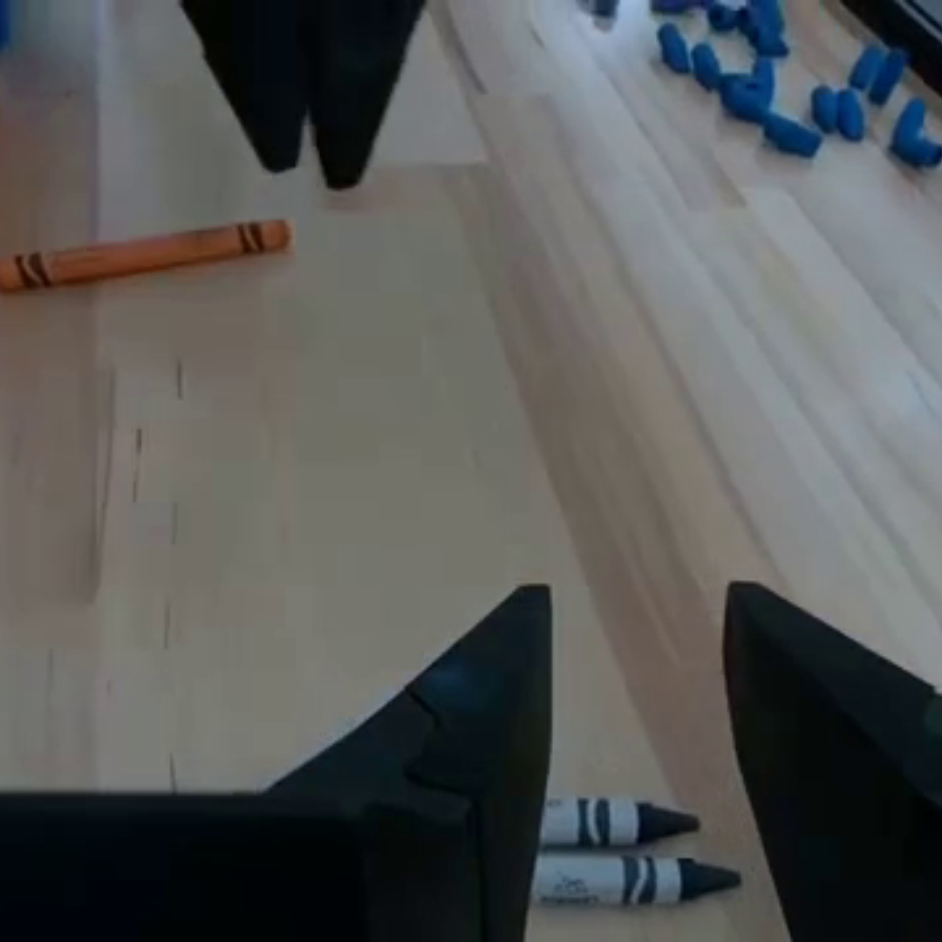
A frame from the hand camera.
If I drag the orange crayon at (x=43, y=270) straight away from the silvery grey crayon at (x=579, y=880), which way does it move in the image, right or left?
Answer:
left
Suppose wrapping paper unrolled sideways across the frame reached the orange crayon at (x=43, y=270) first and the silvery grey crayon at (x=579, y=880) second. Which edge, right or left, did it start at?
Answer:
left
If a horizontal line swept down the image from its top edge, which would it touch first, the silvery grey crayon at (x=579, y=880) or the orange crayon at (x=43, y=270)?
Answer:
the orange crayon
